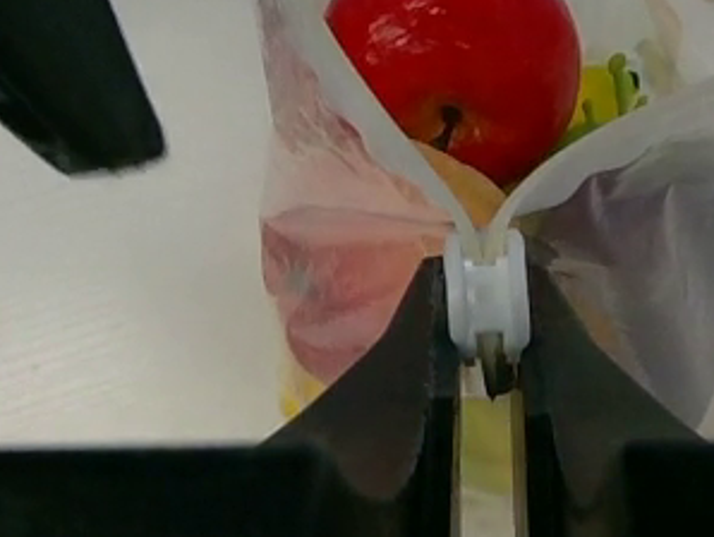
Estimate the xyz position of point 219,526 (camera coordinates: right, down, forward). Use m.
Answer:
(-0.005, 0.009, 0.036)

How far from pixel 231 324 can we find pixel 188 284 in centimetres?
2.4

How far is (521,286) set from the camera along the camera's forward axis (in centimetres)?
11.3

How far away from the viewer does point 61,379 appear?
36.2 centimetres

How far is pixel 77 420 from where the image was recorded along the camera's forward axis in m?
0.36

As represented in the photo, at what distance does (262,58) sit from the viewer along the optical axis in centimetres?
40.5

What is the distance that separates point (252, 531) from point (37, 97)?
0.166 feet

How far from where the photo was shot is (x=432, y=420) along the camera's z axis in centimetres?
8.8

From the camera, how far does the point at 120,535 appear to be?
0.113ft

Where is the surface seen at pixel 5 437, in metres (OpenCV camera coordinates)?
(-0.120, 0.057, 0.356)

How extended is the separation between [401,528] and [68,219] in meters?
0.34

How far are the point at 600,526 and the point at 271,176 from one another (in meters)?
0.31

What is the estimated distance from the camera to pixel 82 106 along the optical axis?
0.270ft

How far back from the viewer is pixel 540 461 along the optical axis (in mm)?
82

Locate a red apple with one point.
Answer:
(451, 44)
